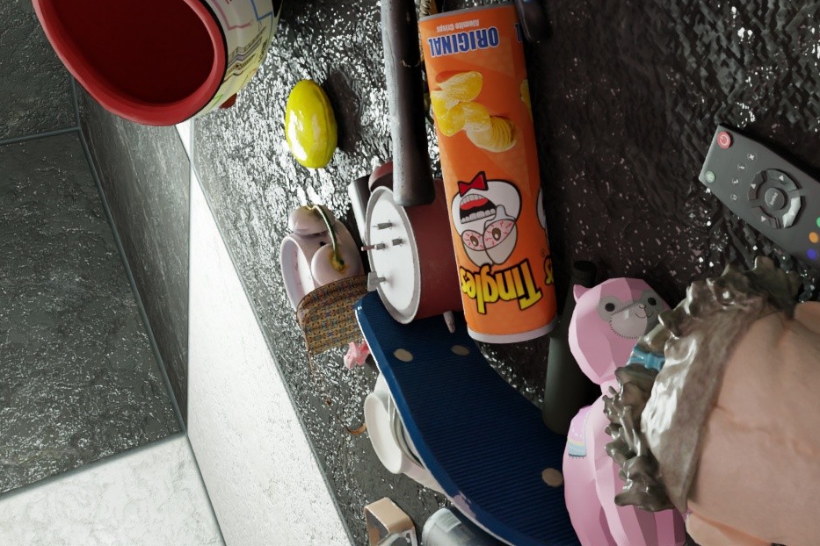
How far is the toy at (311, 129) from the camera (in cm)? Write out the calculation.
Opposite edges: (310, 79), (310, 168)
Physical size across the line of sight: about 9.2 cm
Size in the image = 168 - 79 = 89 px
Focal length: about 810 px
Distance = focal length * physical size / size in the image = 810 * 9.2 / 89 = 83.7 cm
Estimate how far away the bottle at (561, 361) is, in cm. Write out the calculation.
Opposite edges: (578, 260), (564, 435)
Physical size across the line of sight: about 11.2 cm
Size in the image = sqrt((578 - 564)^2 + (435 - 260)^2) = 176 px
Distance = focal length * physical size / size in the image = 810 * 11.2 / 176 = 51.5 cm
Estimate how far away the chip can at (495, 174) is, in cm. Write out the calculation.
Opposite edges: (465, 9), (519, 341)
Physical size across the line of sight: about 22.0 cm
Size in the image = sqrt((519 - 465)^2 + (341 - 9)^2) = 336 px
Distance = focal length * physical size / size in the image = 810 * 22.0 / 336 = 53.0 cm
